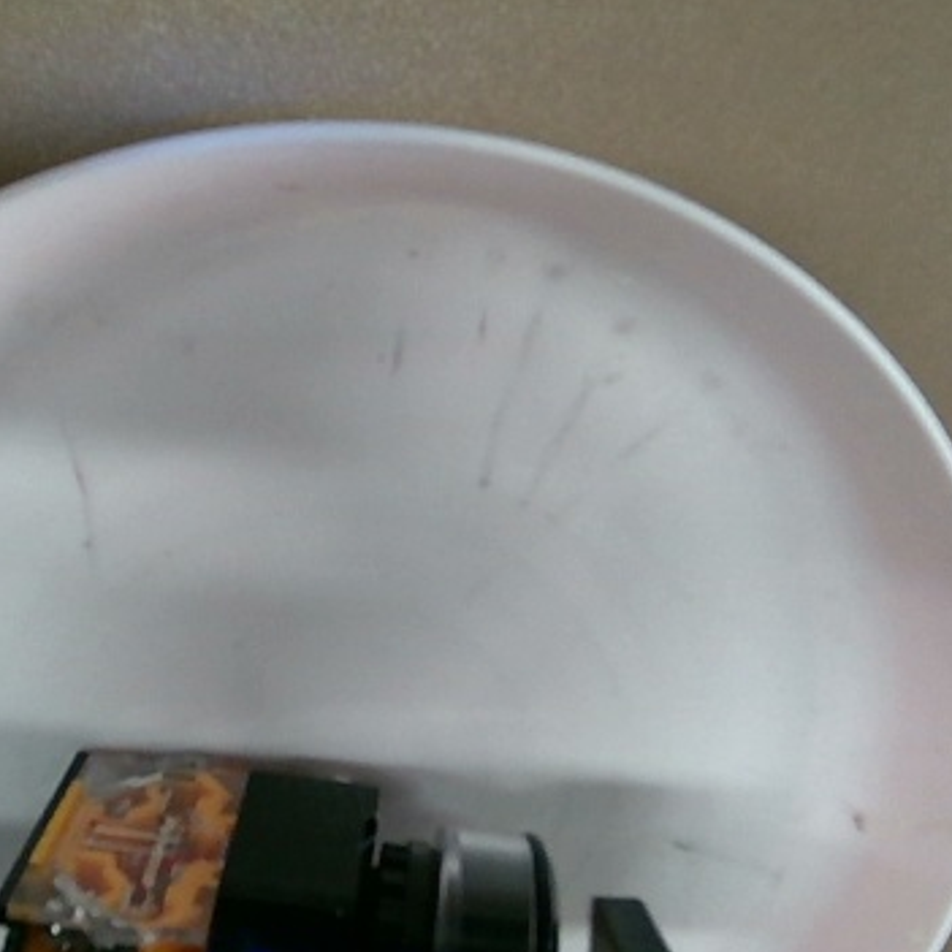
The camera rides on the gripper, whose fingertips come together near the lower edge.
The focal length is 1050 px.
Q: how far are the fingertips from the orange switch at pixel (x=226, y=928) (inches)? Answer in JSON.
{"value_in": 1.7}
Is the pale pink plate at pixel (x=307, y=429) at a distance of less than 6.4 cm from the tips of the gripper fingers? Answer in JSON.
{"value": false}
